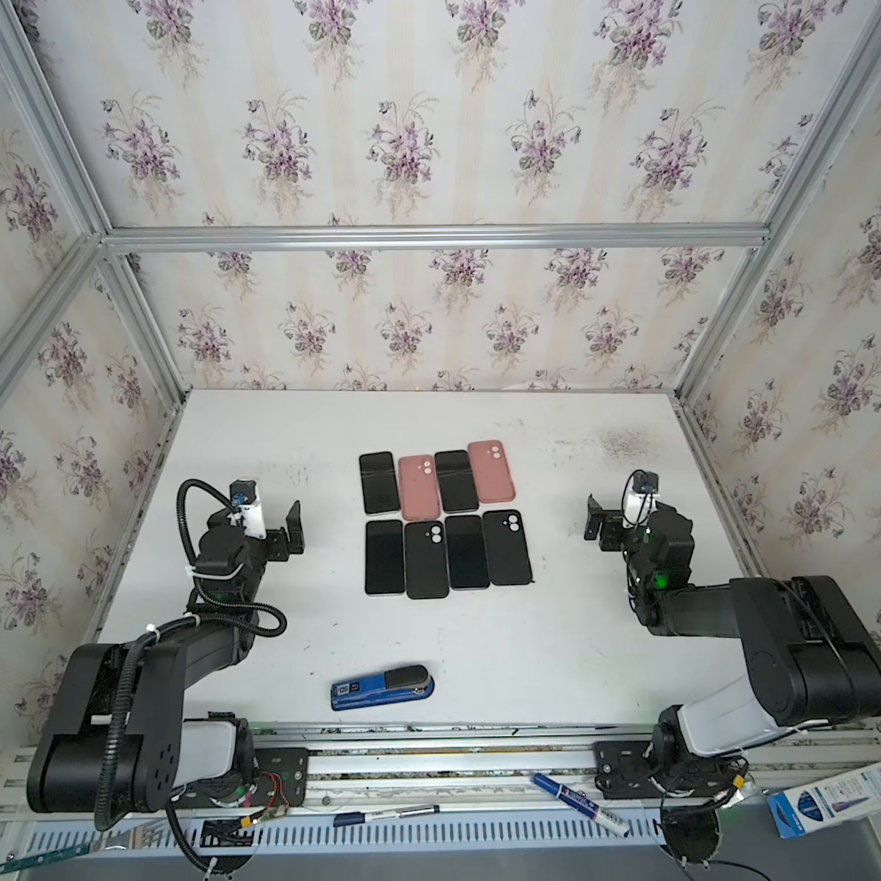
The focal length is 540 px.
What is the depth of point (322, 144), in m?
0.915
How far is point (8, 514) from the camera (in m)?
0.766
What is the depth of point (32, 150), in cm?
81.1
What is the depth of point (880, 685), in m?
0.452
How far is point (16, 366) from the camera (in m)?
0.724
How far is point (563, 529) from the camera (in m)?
1.007
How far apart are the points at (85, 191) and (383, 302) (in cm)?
55.4
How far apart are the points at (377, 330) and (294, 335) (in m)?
0.187
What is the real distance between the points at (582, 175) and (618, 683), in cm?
85.4
